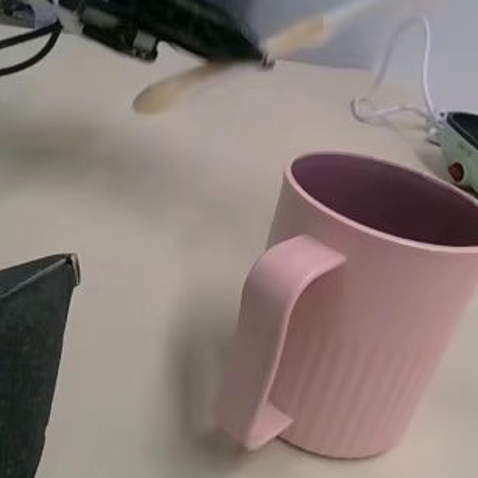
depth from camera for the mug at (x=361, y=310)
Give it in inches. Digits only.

8.0

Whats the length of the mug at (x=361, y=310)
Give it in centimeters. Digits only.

12.0

